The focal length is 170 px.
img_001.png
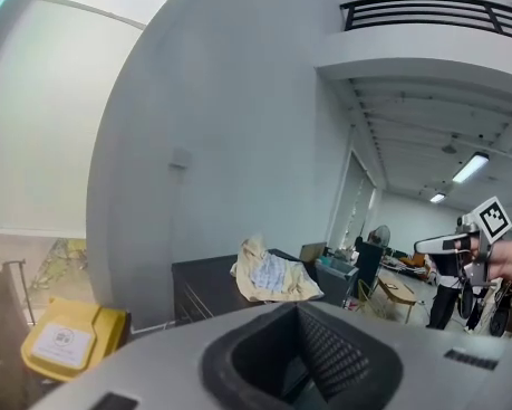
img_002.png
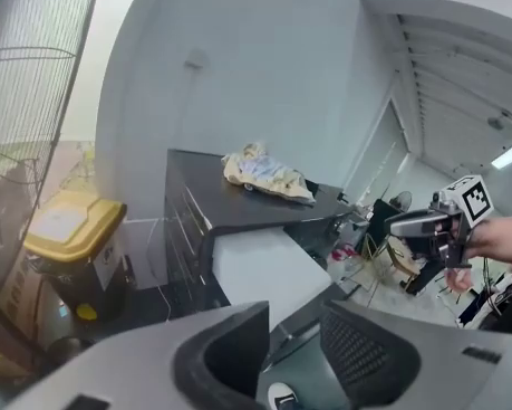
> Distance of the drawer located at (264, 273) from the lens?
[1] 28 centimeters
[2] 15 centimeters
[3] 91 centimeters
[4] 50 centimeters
1
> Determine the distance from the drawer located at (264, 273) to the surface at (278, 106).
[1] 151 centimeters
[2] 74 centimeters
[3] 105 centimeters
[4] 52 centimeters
3
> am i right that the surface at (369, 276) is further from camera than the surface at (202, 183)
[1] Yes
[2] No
1
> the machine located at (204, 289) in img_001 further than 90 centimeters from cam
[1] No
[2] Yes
1
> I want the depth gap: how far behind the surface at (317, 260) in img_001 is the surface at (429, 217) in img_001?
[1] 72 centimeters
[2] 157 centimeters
2
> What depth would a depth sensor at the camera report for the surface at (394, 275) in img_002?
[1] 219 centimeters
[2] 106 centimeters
1
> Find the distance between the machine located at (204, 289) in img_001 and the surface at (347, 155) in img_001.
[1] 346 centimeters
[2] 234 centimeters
2
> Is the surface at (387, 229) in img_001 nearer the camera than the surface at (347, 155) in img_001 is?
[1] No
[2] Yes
1
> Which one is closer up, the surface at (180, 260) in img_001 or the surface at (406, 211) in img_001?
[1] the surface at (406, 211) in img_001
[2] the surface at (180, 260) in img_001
2
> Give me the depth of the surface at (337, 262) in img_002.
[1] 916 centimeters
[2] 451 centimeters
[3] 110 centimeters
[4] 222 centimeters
3
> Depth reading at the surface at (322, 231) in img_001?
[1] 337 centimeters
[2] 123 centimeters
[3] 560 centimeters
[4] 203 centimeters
4
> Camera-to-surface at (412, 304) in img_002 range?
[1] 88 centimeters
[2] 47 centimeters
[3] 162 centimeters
3
